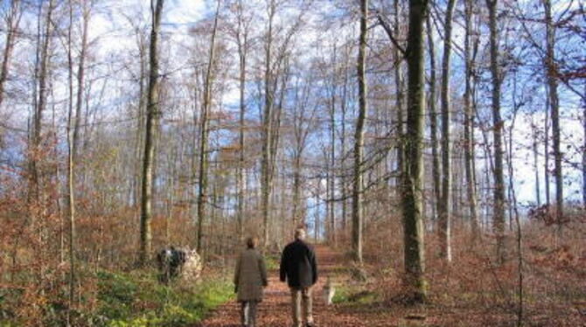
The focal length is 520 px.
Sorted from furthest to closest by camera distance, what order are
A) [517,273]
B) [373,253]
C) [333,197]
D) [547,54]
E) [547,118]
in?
1. [373,253]
2. [333,197]
3. [547,118]
4. [517,273]
5. [547,54]

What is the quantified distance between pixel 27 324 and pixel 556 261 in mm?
9032

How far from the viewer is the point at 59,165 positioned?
10453mm

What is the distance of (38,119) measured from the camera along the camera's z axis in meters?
24.2

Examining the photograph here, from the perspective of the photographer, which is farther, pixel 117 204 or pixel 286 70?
pixel 286 70

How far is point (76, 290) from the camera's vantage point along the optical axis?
8.95 m

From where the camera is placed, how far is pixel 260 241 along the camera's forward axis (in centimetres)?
2784

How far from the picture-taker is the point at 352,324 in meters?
9.12

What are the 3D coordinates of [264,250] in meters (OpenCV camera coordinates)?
(-1.49, 4.56, 27.16)

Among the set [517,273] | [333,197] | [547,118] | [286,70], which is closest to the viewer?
[517,273]

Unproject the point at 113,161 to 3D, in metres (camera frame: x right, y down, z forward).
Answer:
(-6.57, -0.08, 18.95)

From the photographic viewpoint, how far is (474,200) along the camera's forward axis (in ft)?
53.8

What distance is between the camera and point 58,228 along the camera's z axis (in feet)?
30.2

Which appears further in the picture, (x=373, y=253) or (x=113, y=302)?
(x=373, y=253)

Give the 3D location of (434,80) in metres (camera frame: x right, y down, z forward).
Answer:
(5.08, -3.00, 18.64)

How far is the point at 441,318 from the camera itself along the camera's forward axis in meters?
8.72

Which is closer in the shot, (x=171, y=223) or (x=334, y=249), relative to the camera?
(x=171, y=223)

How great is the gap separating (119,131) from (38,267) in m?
39.9

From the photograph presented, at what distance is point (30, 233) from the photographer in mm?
8422

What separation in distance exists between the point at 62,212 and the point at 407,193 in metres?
6.55

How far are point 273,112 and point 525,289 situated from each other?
83.8 ft

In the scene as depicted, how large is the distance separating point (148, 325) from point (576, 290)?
8.11 metres

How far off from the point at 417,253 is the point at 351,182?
204cm
